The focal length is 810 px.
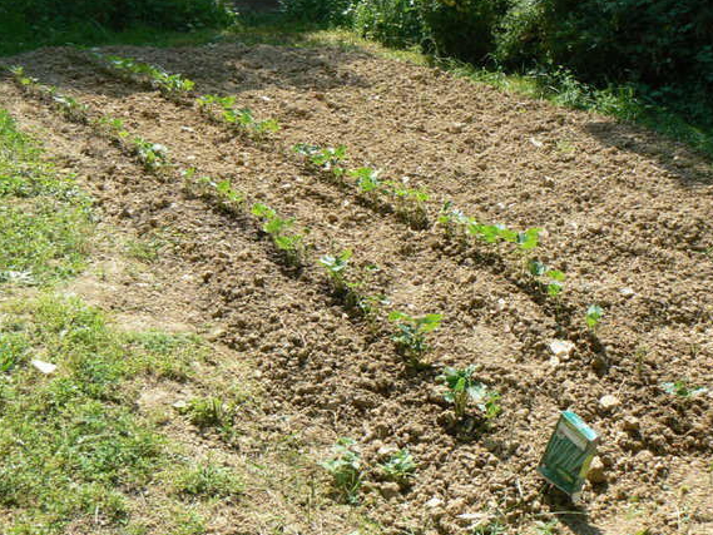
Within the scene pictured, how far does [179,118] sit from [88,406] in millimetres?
3647

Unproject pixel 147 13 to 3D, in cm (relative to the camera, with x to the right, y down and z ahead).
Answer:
(-251, -306, 956)

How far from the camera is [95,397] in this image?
334 centimetres

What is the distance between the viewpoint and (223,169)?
5.52 metres

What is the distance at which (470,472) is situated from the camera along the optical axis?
10.5 feet

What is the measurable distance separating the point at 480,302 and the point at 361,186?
1289mm

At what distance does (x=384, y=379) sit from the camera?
3.65 meters

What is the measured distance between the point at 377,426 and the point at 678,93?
487 cm

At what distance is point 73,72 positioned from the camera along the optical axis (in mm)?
7415

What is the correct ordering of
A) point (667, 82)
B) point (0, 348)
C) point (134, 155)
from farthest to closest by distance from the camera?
1. point (667, 82)
2. point (134, 155)
3. point (0, 348)

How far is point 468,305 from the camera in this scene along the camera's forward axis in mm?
4163

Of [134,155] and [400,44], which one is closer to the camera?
[134,155]

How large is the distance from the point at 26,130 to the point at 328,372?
367cm

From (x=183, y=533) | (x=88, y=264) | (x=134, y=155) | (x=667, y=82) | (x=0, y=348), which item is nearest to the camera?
(x=183, y=533)

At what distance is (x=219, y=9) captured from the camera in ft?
33.8

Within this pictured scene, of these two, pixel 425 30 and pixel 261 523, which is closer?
pixel 261 523

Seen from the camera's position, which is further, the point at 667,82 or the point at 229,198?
the point at 667,82

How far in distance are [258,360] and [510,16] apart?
5.53 m

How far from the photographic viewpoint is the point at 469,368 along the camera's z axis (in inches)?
139

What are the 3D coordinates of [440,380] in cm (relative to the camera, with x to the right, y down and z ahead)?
(37, 50, 362)

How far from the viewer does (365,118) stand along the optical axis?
21.5 feet

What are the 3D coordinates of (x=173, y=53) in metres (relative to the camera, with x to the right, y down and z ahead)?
(-1.90, -2.22, 8.26)

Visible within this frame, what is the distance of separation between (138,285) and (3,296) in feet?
2.18
